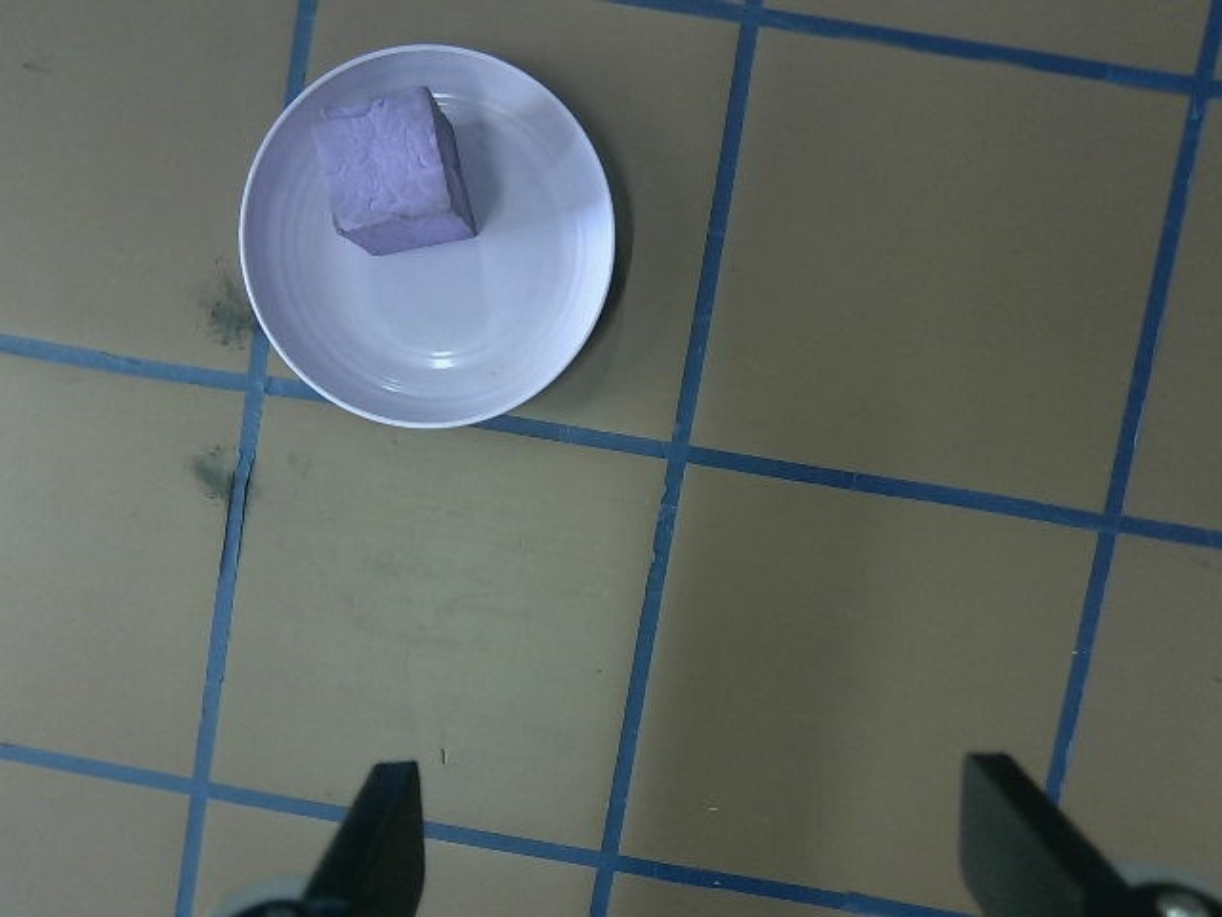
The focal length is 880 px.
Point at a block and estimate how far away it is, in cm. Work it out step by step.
Location: (388, 151)
Endpoints: (375, 100), (410, 249)
Size in the image = √((410 - 375)² + (249 - 100)²) = 153 px
Actual size ≈ 7.6 cm
Distance from the camera = focal length · actual size / size in the image = 880 · 7.6 / 153 = 43.7 cm
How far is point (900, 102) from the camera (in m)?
0.48
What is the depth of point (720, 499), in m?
0.49
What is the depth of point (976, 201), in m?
0.48
